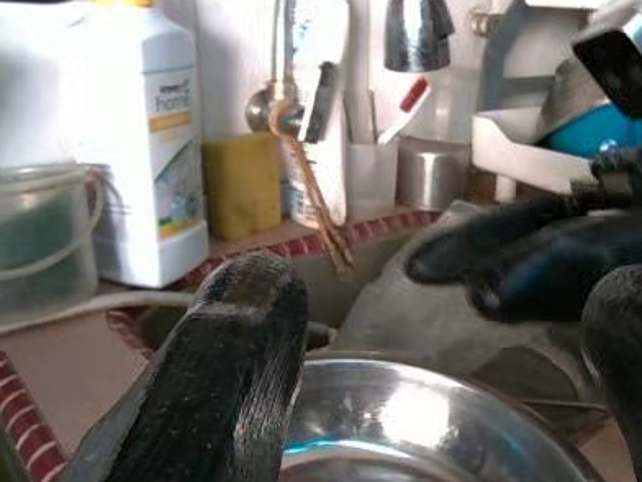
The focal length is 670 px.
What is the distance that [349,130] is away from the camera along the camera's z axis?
2.099 feet

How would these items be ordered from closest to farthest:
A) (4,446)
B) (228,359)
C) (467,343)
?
(228,359) → (4,446) → (467,343)

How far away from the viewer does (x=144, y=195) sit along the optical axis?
495 millimetres

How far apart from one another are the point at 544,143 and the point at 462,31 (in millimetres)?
166

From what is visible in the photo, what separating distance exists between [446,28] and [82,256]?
304 millimetres

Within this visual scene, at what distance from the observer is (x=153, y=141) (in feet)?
1.595

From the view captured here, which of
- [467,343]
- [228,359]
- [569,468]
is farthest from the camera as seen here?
[467,343]

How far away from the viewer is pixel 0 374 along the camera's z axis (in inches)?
16.58

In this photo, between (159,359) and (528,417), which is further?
(528,417)

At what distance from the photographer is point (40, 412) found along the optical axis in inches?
14.94

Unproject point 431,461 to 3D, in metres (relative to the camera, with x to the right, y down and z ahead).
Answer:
(0.040, 0.079, 0.236)

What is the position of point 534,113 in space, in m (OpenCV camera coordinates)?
(0.248, -0.149, 0.744)

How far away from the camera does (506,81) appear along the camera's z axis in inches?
29.27

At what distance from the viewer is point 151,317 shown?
0.510 meters

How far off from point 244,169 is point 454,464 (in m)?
0.420

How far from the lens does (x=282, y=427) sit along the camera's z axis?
91mm

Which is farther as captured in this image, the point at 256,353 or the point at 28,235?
the point at 28,235

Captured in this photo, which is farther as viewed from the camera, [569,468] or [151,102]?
[151,102]

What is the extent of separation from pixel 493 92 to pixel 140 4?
41.3cm

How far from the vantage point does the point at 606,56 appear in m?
0.201

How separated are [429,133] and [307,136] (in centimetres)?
18.7

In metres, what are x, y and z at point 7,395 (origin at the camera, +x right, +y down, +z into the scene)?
(-0.179, 0.089, 0.403)

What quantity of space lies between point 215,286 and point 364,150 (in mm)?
566
